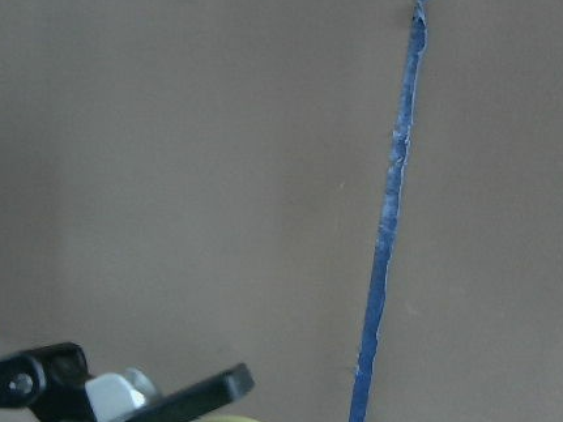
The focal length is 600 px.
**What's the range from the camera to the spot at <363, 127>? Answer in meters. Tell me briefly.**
From the viewpoint of this photo, the spot at <363, 127> is 0.322 meters away.

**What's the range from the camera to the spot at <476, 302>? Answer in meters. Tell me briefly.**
From the viewpoint of this photo, the spot at <476, 302> is 0.318 meters away.

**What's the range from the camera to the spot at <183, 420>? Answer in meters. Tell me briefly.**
From the viewpoint of this photo, the spot at <183, 420> is 0.188 meters away.

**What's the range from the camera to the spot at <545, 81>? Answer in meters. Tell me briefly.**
From the viewpoint of this photo, the spot at <545, 81> is 0.278 meters away.

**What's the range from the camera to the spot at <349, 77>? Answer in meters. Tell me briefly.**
From the viewpoint of this photo, the spot at <349, 77> is 0.319 meters away.

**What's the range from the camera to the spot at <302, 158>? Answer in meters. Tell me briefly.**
From the viewpoint of this photo, the spot at <302, 158> is 0.343 meters away.

